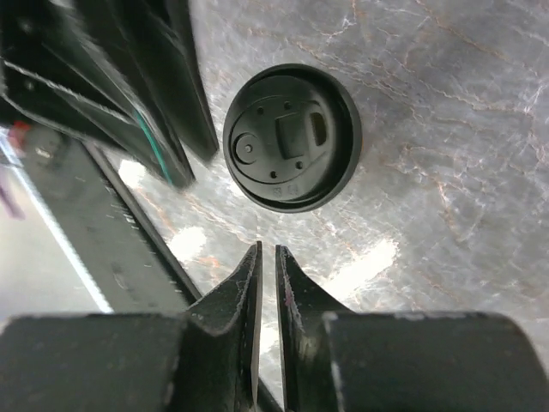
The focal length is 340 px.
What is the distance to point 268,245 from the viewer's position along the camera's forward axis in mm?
323

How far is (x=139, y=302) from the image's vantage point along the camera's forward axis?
406 millimetres

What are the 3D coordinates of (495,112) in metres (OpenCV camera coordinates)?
(0.156, -0.066, 0.232)

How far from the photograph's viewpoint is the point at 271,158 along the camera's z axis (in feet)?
0.646

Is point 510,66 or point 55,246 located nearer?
point 510,66

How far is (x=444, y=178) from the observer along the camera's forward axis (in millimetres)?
252

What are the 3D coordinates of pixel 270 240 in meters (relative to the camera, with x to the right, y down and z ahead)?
(-0.002, 0.032, 0.322)

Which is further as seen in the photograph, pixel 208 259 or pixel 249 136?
pixel 208 259

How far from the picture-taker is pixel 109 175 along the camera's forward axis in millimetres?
402

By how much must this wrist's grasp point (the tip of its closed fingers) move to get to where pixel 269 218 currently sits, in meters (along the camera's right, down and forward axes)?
(-0.001, -0.010, 0.170)

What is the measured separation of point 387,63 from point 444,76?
0.043m

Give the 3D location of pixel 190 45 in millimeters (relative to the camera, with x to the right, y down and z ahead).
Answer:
(-35, -68, 140)

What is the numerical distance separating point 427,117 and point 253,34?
0.544 ft

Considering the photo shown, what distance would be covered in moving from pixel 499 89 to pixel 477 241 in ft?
0.357

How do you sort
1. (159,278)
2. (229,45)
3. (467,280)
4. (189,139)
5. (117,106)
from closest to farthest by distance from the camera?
(117,106) → (189,139) → (467,280) → (229,45) → (159,278)

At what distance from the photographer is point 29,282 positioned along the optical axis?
50.4 cm

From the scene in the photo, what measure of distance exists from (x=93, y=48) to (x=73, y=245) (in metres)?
0.409

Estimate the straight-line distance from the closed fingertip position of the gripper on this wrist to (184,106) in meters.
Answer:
0.078

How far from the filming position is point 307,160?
187 mm

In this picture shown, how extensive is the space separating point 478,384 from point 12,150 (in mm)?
589

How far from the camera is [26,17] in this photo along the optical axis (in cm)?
11.1

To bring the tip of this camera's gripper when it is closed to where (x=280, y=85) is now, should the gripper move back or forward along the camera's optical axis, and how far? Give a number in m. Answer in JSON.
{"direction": "forward", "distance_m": 0.039}

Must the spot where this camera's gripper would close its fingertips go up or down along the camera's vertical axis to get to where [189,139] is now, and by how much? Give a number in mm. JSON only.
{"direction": "up", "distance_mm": 55}

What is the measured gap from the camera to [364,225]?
282 mm

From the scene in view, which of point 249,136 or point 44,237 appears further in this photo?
point 44,237

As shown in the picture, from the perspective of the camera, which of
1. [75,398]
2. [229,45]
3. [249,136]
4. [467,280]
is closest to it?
[75,398]
